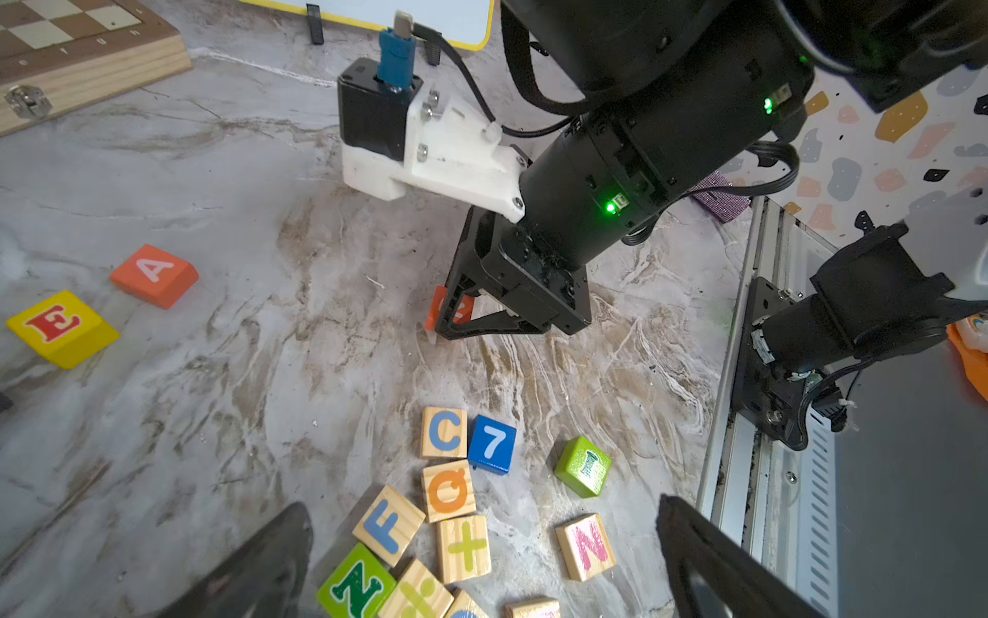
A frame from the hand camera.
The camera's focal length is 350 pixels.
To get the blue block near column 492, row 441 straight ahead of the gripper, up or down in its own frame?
down

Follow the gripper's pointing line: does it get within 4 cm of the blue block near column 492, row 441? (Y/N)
N

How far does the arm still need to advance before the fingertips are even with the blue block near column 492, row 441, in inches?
4.6

